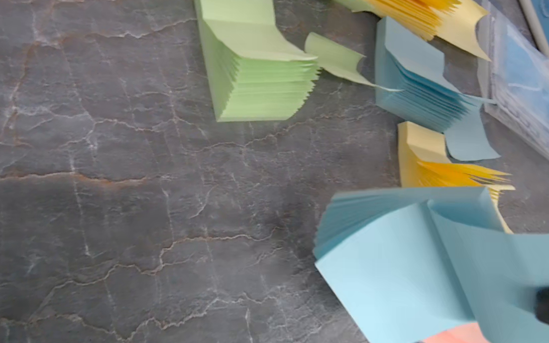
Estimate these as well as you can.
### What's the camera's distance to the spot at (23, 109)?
6 in

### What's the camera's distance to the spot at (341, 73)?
10 in

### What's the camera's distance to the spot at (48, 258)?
5 in

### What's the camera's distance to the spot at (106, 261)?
6 in

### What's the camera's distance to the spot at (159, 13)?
8 in

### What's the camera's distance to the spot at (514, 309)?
5 in

